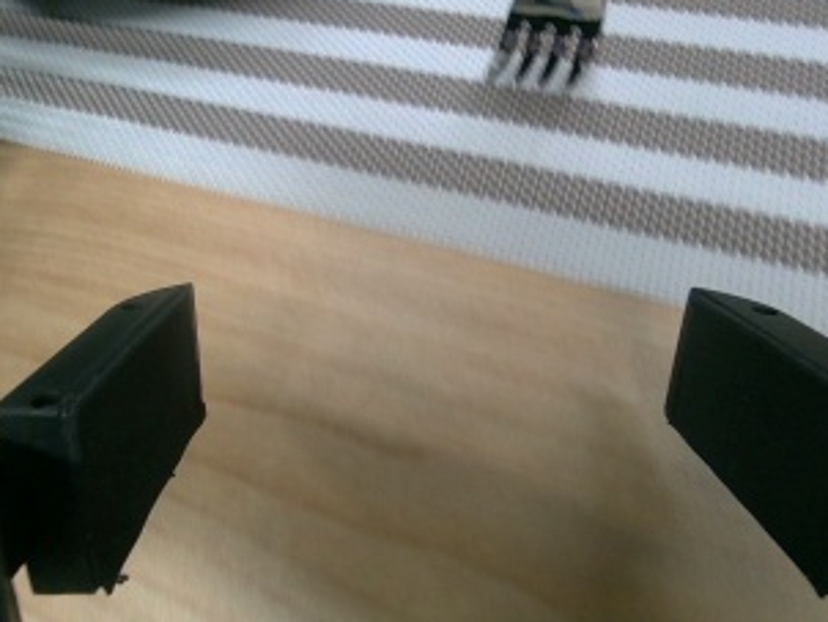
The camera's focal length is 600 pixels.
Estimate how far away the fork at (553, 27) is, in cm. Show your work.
Real size: about 2.3 cm
Edge pixels: (512, 12), (597, 43)
Size in the image = sqrt((597 - 512)^2 + (43 - 12)^2) = 90 px
Distance = focal length * real size / size in the image = 600 * 2.3 / 90 = 15.3 cm
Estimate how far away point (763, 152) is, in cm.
13.2
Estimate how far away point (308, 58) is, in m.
0.165
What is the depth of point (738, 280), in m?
0.121
